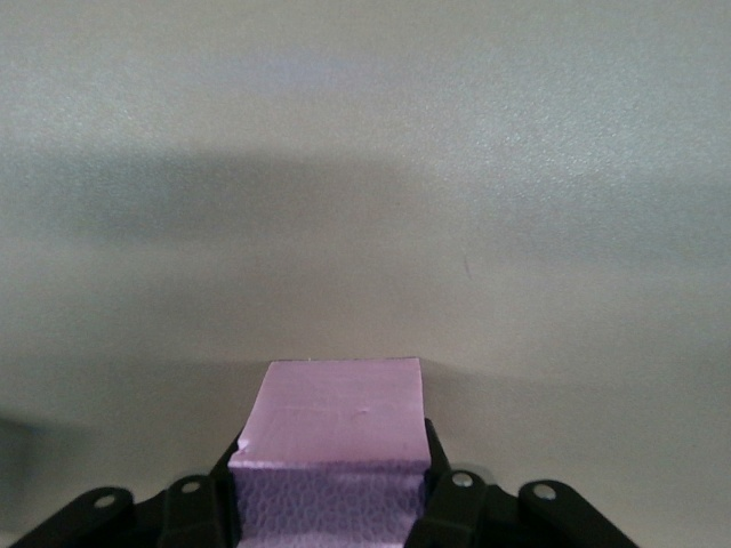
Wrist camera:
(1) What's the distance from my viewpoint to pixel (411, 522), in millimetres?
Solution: It's about 120 millimetres away.
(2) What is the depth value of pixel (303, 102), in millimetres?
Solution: Maybe 156 millimetres.
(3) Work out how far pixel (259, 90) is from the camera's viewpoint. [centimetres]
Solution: The camera is 15.5 centimetres from pixel (259, 90).
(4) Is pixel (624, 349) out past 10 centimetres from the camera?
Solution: Yes.
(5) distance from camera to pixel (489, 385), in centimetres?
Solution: Somewhere near 18.0 centimetres.
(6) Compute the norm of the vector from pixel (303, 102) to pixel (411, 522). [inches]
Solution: Somewhere around 5.4 inches.
